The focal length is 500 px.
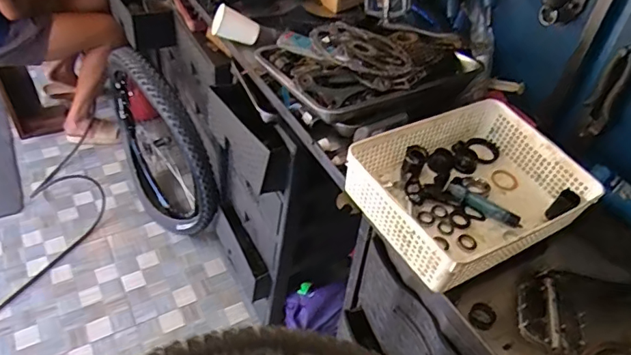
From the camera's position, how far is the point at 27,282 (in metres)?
1.593

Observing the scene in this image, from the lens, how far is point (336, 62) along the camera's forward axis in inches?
34.96

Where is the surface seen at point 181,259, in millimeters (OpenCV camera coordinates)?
(-466, 285, 1734)

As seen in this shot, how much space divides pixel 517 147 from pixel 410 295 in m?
0.314

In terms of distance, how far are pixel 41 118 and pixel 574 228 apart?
2097 millimetres

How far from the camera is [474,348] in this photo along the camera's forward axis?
0.654 meters

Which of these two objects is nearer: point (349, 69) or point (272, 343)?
point (272, 343)

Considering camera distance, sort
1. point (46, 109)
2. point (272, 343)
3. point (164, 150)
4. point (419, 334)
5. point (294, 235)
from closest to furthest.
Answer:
1. point (272, 343)
2. point (419, 334)
3. point (294, 235)
4. point (164, 150)
5. point (46, 109)

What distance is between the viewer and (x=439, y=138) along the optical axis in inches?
33.25

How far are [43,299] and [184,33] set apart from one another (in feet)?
3.121

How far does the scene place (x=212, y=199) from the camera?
1.556 m

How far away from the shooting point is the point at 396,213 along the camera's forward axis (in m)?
0.682

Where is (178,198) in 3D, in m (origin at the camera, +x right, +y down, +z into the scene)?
(-0.540, 0.082, 1.960)

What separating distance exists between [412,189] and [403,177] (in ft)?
0.123

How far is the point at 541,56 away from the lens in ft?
3.024

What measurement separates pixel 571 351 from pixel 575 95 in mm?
451

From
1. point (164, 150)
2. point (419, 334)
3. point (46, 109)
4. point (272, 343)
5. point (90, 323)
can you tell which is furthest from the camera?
point (46, 109)

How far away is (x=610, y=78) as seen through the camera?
79.4cm

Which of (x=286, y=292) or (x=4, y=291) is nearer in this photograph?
(x=286, y=292)

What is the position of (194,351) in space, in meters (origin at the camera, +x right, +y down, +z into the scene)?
(-0.154, 0.221, 0.633)

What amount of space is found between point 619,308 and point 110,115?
2046 mm

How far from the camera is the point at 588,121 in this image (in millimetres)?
854

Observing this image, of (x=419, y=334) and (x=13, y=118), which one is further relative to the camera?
(x=13, y=118)
